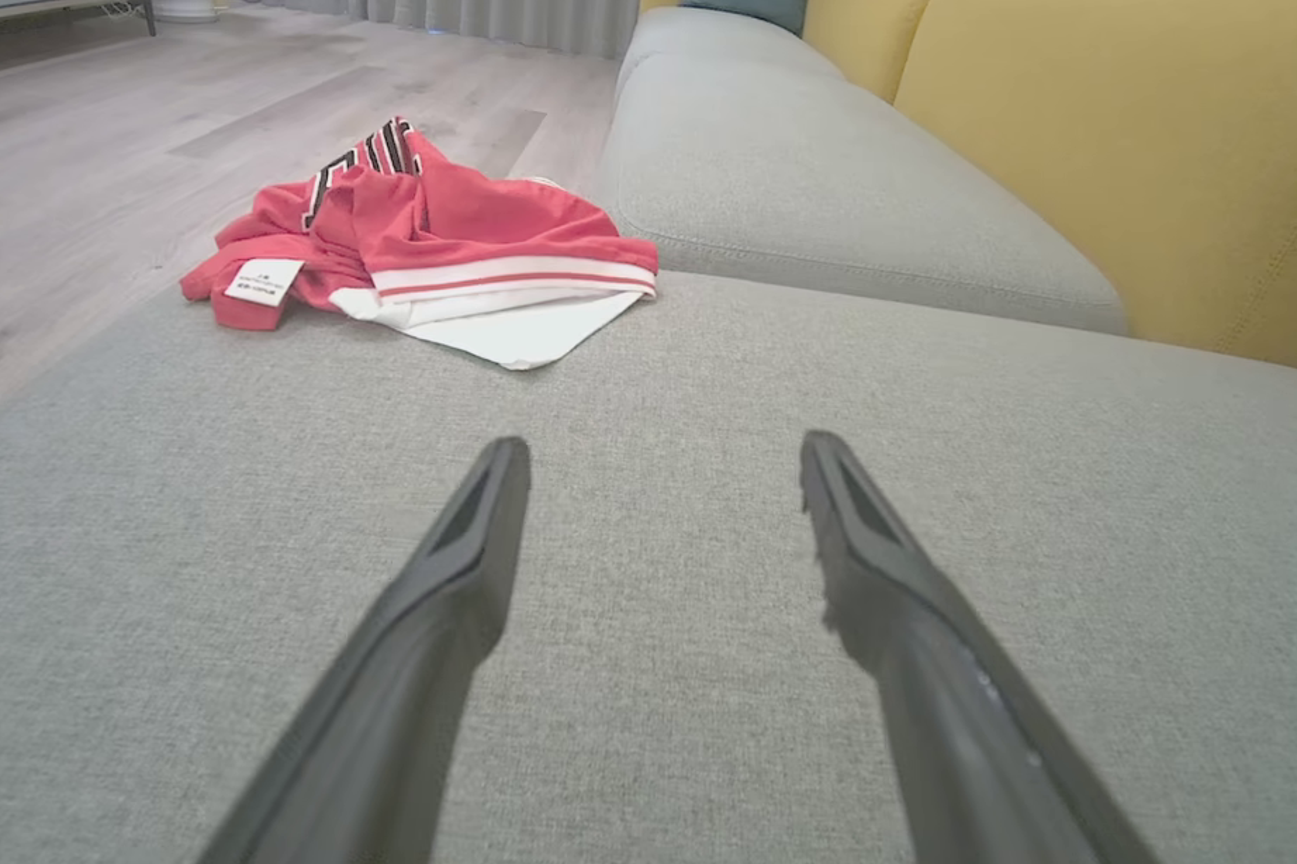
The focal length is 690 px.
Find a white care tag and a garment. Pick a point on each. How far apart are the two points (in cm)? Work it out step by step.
White care tag: at (263, 279), depth ≈ 33.2 cm
Garment: at (432, 244), depth ≈ 35.5 cm
Offset across the image ≈ 7.9 cm
Depth offset = 35.5 - 33.2 = 2.3 cm
Straight-line distance = sqrt(offset across the image^2 + depth offset^2) = sqrt(7.9^2 + 2.3^2) = 8.2 cm
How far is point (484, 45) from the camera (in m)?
3.239
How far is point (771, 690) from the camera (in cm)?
20.8
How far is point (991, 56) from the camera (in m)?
1.127
